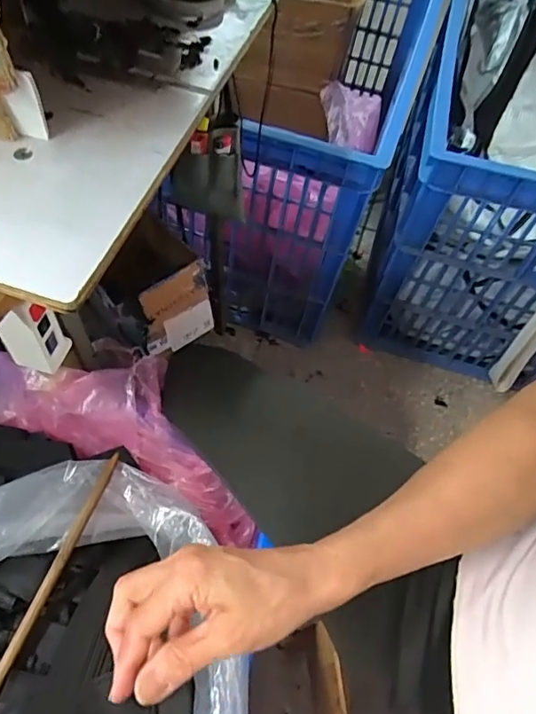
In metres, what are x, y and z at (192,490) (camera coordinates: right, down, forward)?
(-0.093, 0.164, 0.610)

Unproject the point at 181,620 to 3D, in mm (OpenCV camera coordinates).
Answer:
(-50, 150, 281)

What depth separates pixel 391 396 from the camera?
1173 mm

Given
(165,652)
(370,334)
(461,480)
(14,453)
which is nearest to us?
(165,652)

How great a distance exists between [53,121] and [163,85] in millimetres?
112

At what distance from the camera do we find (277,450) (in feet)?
1.803

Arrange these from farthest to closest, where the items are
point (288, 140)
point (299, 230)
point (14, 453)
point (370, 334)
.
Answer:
1. point (370, 334)
2. point (299, 230)
3. point (288, 140)
4. point (14, 453)

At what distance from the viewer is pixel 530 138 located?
122.0cm

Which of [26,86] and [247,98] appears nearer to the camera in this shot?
[26,86]

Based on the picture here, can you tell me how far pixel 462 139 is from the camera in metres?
0.994

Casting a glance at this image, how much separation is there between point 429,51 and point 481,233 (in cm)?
82.0

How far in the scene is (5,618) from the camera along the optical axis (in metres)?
0.483

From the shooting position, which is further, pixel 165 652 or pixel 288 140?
pixel 288 140

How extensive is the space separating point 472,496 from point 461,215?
0.709m

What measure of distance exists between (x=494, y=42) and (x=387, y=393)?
2.674 feet

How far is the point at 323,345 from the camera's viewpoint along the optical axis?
121.9 centimetres

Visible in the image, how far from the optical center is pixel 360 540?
313 millimetres

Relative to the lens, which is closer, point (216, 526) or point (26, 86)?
point (26, 86)

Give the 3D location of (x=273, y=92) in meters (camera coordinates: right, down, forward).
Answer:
(0.004, -0.604, 1.260)

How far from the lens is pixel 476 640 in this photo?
1.116ft

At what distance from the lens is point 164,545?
20.89 inches

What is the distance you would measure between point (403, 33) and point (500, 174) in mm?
845

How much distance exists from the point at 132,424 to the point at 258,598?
0.355 m
